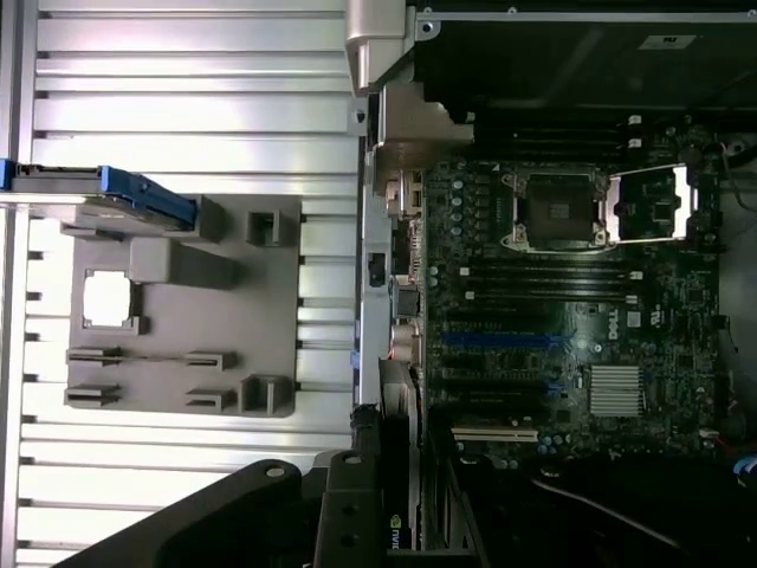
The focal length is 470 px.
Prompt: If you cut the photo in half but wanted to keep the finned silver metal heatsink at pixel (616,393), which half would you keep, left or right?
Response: right

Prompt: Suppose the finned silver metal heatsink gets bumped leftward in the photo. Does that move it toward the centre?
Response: yes

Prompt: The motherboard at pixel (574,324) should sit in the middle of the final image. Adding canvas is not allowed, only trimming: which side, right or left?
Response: left

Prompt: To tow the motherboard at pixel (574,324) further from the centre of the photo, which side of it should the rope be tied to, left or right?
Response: right

